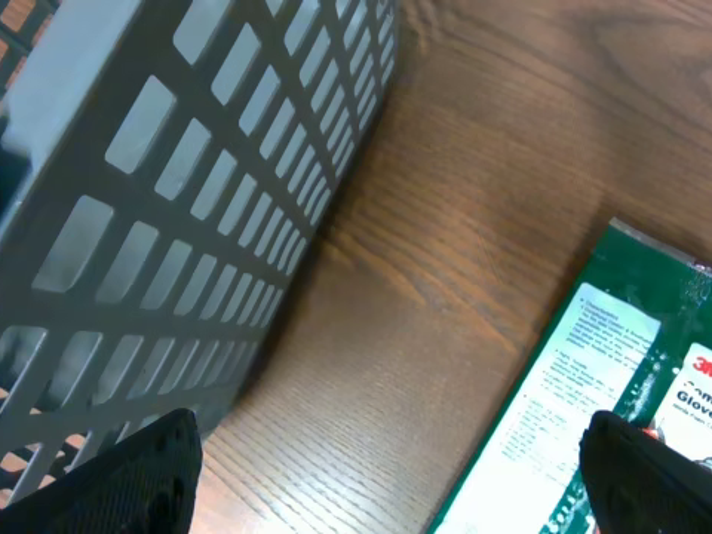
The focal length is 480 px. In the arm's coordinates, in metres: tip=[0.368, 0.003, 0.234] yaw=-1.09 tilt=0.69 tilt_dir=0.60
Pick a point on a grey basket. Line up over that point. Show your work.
Grey basket: at (190, 106)
Where the gripper would land: (417, 397)
Error right in the picture ~ -0.066 m
Error up in the picture ~ 0.096 m
Picture right, in the arm's axes = (cos(yaw), sin(yaw)) = (cos(-1.09), sin(-1.09)) = (0.462, -0.887)
Picture up, in the arm's axes = (-sin(yaw), cos(yaw)) = (0.887, 0.462)
Move = error right * picture right + error up * picture up = -0.066 * (0.462, -0.887) + 0.096 * (0.887, 0.462) = (0.055, 0.103) m
Target = tip + move = (0.368, 0.003) + (0.055, 0.103) = (0.423, 0.106) m
Distance to move = sqrt(0.055**2 + 0.103**2) = 0.117 m
Lined up to begin with (within 0.02 m)? 0.117 >= 0.02, so no
